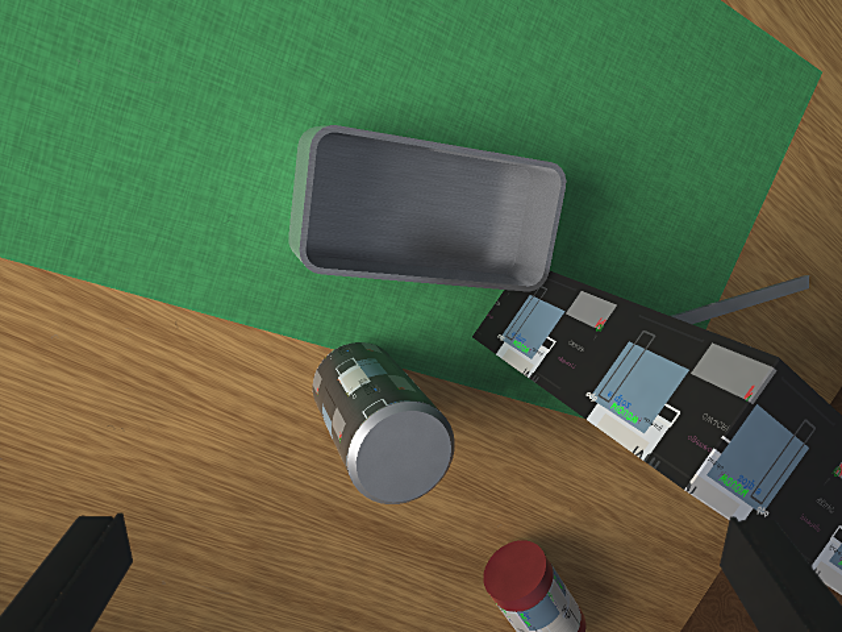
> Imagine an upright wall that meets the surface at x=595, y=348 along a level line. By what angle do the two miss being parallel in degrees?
~0°
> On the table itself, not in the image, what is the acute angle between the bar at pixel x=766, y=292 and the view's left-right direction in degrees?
~9°
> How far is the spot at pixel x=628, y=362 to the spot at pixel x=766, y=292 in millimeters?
~318 mm
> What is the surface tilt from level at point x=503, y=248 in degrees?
~0°
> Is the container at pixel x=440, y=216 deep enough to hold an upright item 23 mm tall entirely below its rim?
yes
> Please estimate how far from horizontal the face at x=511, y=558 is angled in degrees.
~90°
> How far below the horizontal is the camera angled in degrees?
~65°
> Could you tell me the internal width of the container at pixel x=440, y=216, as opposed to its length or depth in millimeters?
~83 mm
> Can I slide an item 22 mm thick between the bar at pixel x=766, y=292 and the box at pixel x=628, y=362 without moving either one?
no
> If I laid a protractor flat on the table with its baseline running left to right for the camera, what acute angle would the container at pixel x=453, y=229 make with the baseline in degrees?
~9°
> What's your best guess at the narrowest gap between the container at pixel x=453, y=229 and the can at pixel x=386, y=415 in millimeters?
~56 mm
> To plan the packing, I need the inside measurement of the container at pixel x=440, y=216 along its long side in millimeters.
~171 mm
